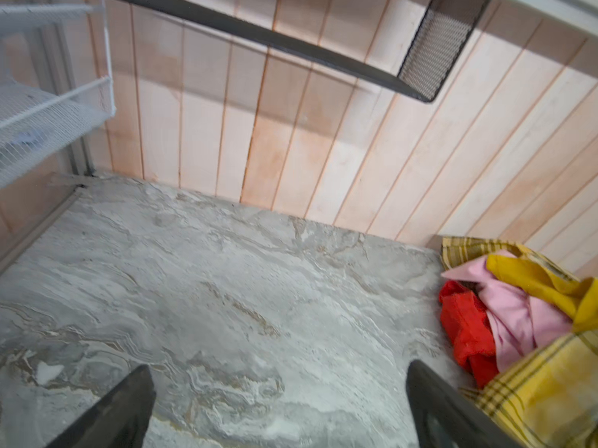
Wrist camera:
Estimate how far from the lens the spot at pixel <62, 171> is. (in inches)
=> 15.8 in
Give me the depth of the spot at pixel <270, 71>. (in inches)
=> 15.1 in
the depth at the spot at pixel <137, 394>? (in inches)
=> 3.0 in
Estimate the distance between the camera and the spot at pixel <528, 103>. (in inches)
=> 17.1 in
Can you estimate how far the spot at pixel <62, 171> is from the spot at pixel <137, 394>? (in inches)
=> 19.5 in
i need the depth for the spot at pixel <225, 413>
(in inches)
=> 9.4 in
